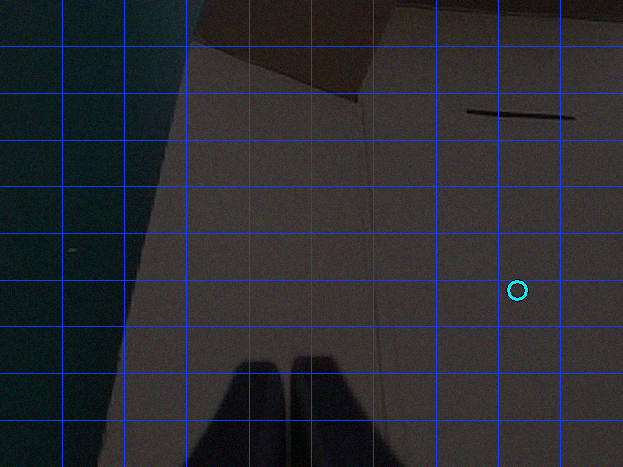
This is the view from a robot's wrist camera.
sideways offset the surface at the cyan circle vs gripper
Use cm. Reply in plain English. Roughly 10.5 cm to the right for the surface at the cyan circle.
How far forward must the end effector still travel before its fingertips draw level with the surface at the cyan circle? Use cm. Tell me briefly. Close to 24.2 cm.
